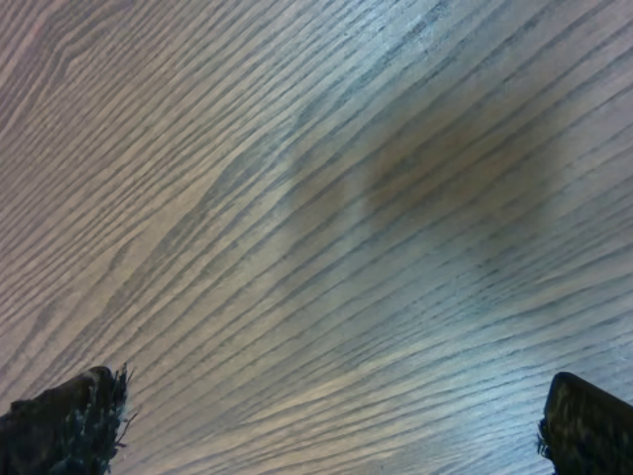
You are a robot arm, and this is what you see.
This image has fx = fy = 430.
What's the depth of the surface at [405, 284] in this frame? (Unit: millimetres) Just the number.
=> 199
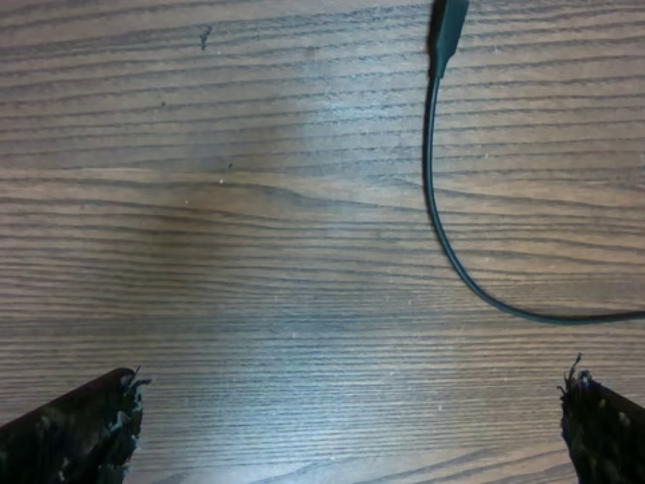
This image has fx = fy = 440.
What's the depth of the surface at [178, 447] in this frame? (Unit: millimetres) Just the number.
=> 244
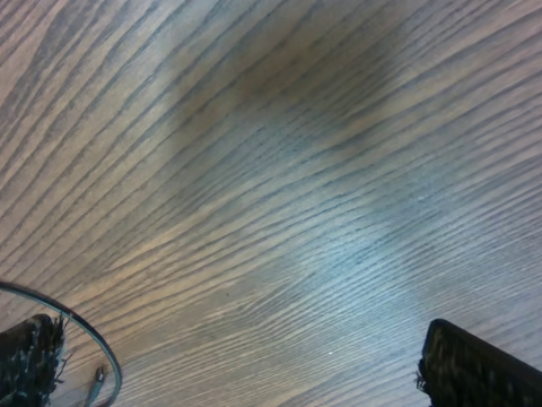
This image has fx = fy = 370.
What's the depth of the surface at [536, 308] in this frame? (Unit: millimetres) Just the number.
=> 236
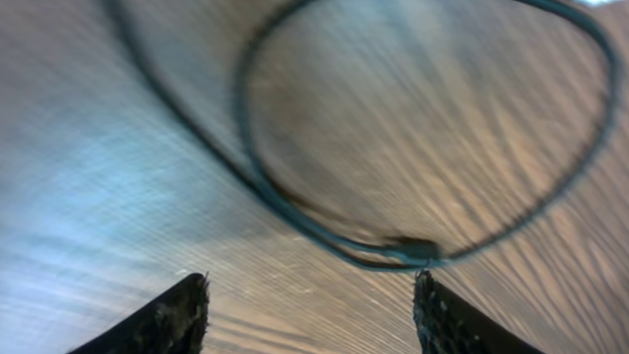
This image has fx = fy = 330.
What's the depth of the surface at [285, 45] in this frame? (Unit: millimetres) Just the number.
=> 119
